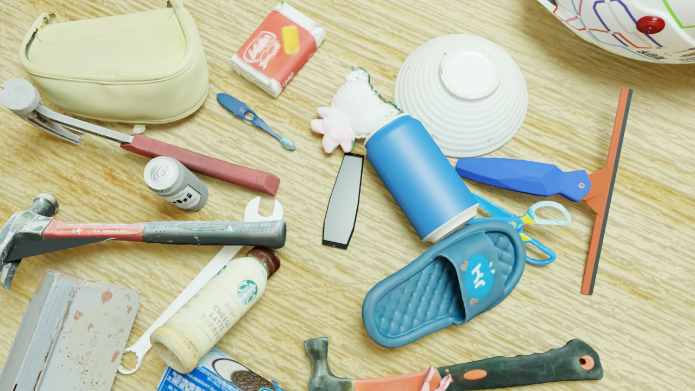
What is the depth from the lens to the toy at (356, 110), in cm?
64.1
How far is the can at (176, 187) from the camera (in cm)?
58.9
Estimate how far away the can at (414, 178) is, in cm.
59.7
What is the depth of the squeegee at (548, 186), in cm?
60.5
